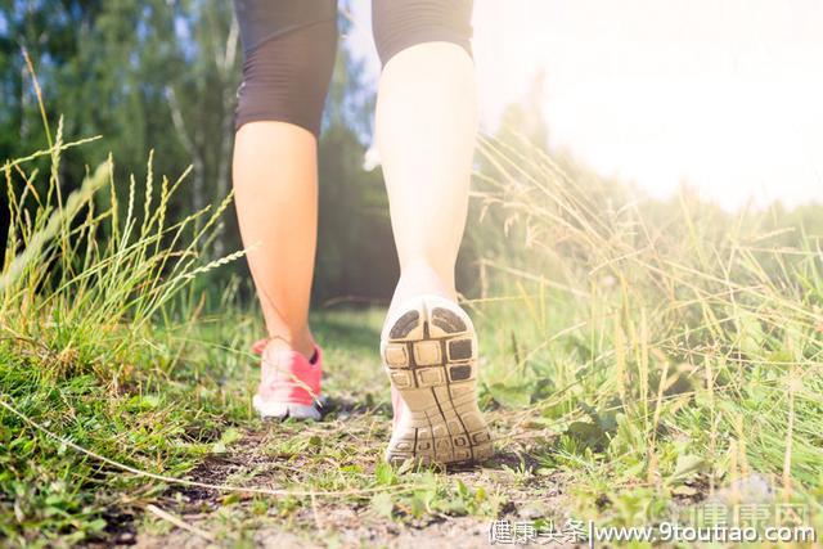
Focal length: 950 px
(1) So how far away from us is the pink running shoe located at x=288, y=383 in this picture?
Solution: 124.5 centimeters
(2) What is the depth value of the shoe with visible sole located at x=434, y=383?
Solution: 93.8 centimeters
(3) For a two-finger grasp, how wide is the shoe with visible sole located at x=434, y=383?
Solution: 8.3 centimeters
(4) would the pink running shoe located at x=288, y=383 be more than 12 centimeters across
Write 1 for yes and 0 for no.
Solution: 0
